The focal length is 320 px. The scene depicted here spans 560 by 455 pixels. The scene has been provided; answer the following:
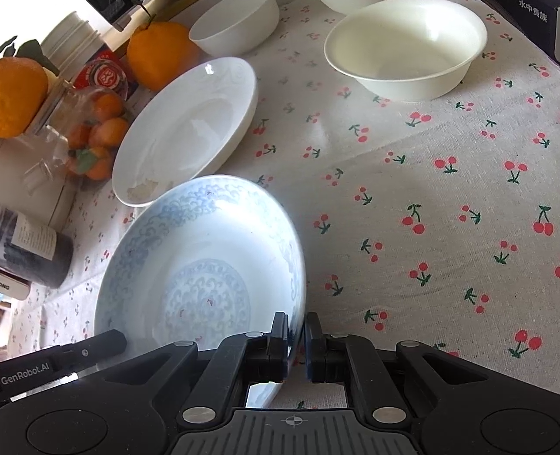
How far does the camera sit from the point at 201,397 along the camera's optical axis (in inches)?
2.42

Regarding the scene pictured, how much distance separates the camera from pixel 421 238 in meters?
0.161

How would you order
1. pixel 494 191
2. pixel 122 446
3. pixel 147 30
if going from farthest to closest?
pixel 147 30
pixel 494 191
pixel 122 446

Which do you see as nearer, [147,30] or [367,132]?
[367,132]

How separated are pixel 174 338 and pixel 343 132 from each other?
175mm

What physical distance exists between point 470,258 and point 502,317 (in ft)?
0.115

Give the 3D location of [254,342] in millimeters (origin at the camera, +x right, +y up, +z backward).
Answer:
(-8, -36, -97)

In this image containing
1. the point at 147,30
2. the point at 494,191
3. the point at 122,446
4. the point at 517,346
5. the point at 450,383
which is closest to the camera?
the point at 122,446

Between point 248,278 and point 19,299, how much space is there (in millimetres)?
354

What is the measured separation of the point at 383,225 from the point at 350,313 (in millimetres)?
52

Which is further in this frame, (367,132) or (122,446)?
(367,132)

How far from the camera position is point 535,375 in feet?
0.337

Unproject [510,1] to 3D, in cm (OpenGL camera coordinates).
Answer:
(37.6, 38.7, -33.9)

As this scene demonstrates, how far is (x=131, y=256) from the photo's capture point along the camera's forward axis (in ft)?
0.676

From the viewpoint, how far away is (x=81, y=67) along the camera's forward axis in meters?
0.331

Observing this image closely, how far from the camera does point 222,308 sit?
6.91 inches

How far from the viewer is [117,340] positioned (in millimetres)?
178

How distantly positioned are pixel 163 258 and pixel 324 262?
0.350ft

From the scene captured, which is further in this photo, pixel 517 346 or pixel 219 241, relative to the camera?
pixel 219 241

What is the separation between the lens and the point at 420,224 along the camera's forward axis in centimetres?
16.5

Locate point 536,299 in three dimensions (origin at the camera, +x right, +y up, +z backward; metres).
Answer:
(0.123, -0.033, -0.118)

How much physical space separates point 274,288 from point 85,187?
34.8cm

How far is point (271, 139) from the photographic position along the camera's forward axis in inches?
9.69
